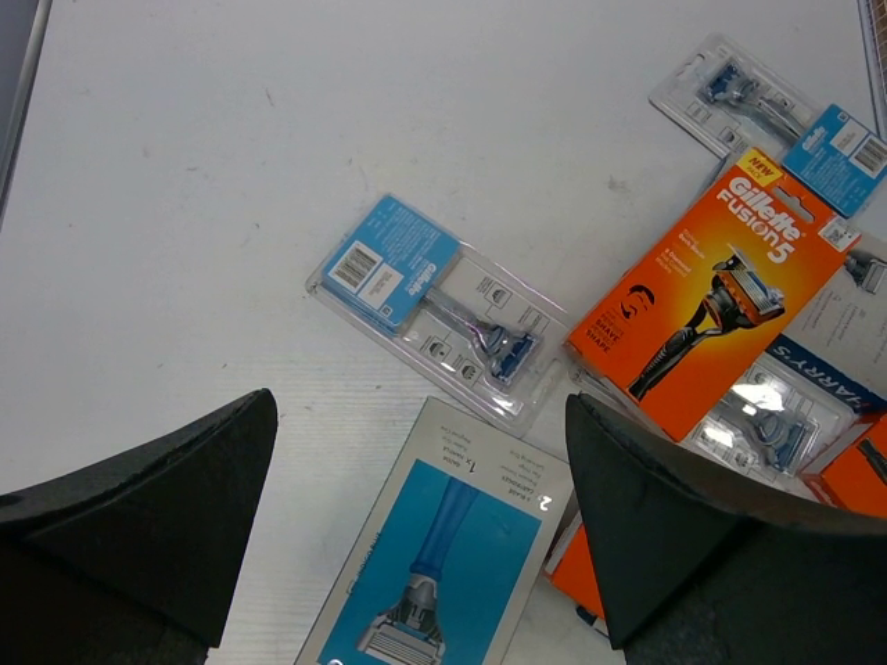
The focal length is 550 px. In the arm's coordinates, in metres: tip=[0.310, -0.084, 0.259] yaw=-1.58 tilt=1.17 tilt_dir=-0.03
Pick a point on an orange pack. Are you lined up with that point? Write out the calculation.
Orange pack: at (707, 301)
Spot straight below the gripper: (417, 455)
Offset right in the image ≈ 0.192 m
Offset up in the image ≈ 0.103 m
Image right, in the arm's axes = (cos(yaw), sin(yaw)) = (cos(-1.58), sin(-1.58)) = (-0.009, -1.000)
Image up, in the arm's axes = (-sin(yaw), cos(yaw)) = (1.000, -0.009)
Move = offset right × image right + offset up × image up = 0.192 × (-0.009, -1.000) + 0.103 × (1.000, -0.009) = (0.101, -0.193) m
New position = tip + move = (0.310, -0.084) + (0.101, -0.193) = (0.411, -0.277) m
Length of the move = √(0.101² + (-0.193)²) = 0.218 m
Lined up (within 0.02 m)? 0.218 ≥ 0.02, so no
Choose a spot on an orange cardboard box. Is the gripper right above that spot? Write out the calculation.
Orange cardboard box: at (851, 484)
Spot straight below the gripper: (417, 455)
Offset right in the image ≈ 0.297 m
Offset up in the image ≈ -0.014 m
Image right, in the arm's axes = (cos(yaw), sin(yaw)) = (cos(-1.58), sin(-1.58)) = (-0.009, -1.000)
Image up, in the arm's axes = (-sin(yaw), cos(yaw)) = (1.000, -0.009)
Move = offset right × image right + offset up × image up = 0.297 × (-0.009, -1.000) + (-0.014) × (1.000, -0.009) = (-0.017, -0.297) m
New position = tip + move = (0.310, -0.084) + (-0.017, -0.297) = (0.293, -0.381) m
Length of the move = √((-0.017)² + (-0.297)²) = 0.297 m
Lined up (within 0.02 m)? 0.297 ≥ 0.02, so no
